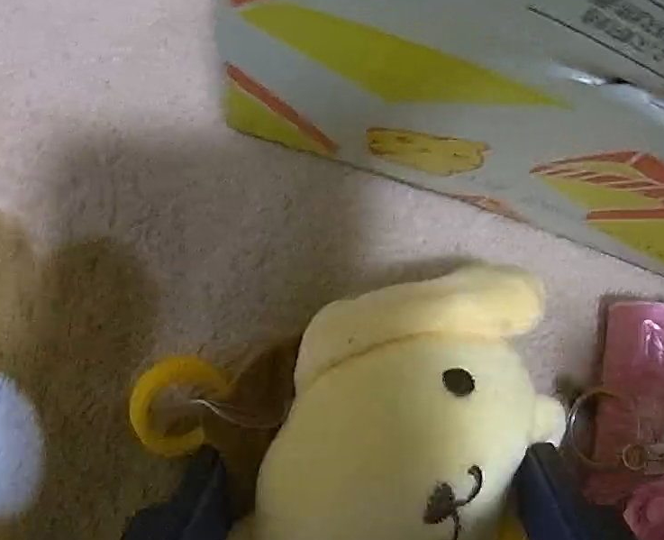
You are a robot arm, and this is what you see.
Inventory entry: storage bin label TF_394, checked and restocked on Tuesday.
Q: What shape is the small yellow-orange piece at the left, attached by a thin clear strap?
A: It is an open ring, like the letter C.
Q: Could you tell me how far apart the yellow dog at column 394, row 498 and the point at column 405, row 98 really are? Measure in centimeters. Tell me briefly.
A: It comes to 7.5 cm.
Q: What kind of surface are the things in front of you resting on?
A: A light beige carpet
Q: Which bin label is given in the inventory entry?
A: The bin label is TF_394.
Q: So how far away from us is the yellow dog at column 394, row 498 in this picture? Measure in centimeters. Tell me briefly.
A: It's about 9.6 cm away.
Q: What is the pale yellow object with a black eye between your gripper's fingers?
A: A plush toy
